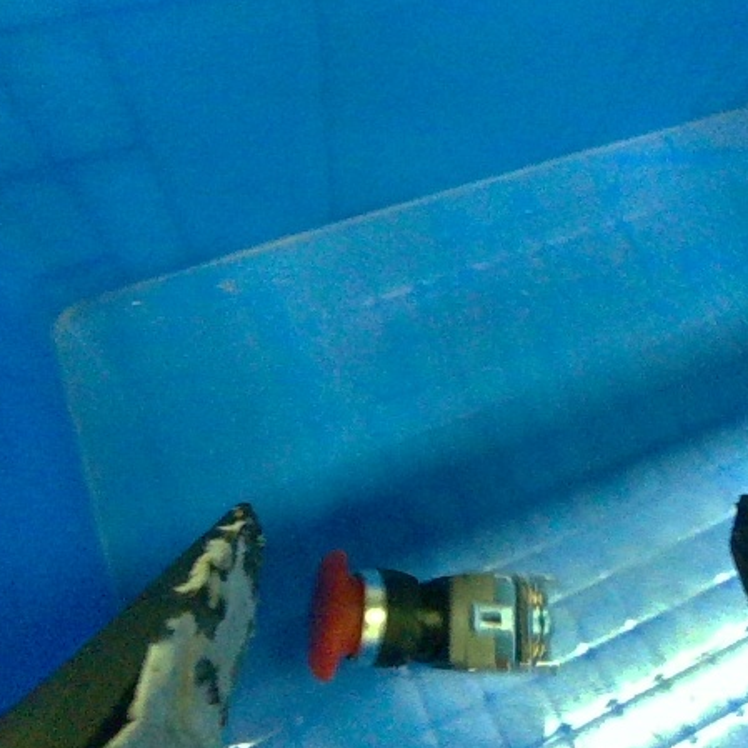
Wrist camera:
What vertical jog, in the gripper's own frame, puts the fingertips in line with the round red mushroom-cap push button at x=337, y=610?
9.4cm down
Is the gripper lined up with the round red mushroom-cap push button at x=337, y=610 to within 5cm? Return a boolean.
false
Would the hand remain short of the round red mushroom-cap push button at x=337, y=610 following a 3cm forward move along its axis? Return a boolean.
true
